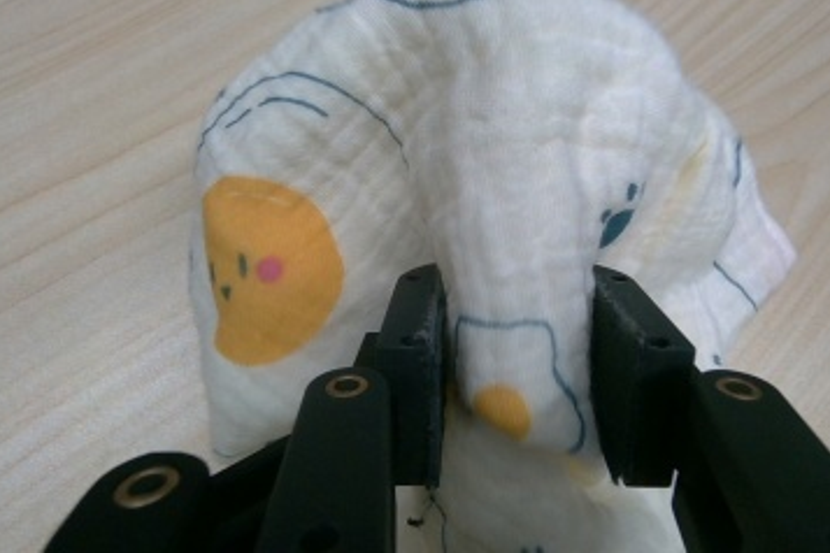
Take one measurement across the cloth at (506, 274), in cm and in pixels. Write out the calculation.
Actual size ~ 16.5 cm
Edges: (191, 274), (784, 274)
Apparent size = 784 - 191 = 593 px
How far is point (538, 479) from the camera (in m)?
0.089
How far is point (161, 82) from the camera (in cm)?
15.0
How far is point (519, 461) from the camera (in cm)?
8.9
